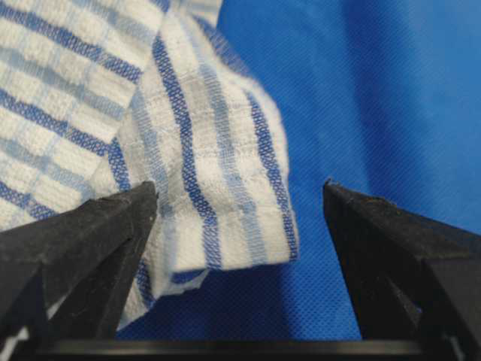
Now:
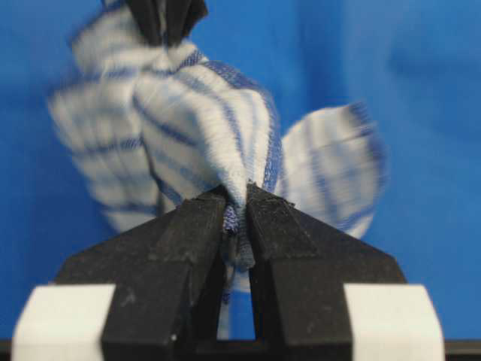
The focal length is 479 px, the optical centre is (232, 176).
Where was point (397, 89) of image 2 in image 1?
out of view
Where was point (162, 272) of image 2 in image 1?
on the gripper
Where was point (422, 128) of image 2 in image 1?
out of view
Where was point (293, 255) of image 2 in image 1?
on the gripper
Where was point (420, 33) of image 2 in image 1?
out of view
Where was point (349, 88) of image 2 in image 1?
out of view
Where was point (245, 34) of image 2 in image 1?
out of view
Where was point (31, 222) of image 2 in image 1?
out of view
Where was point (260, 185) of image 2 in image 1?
moved
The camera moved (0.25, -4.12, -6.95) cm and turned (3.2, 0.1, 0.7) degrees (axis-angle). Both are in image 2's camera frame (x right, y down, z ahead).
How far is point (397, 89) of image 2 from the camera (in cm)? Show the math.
In image 1: out of view, so can't triangulate
Estimated depth ≈ 31.6 cm
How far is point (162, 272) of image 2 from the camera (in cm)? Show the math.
In image 1: it moves with the camera, so can't triangulate
Estimated depth ≈ 9.0 cm
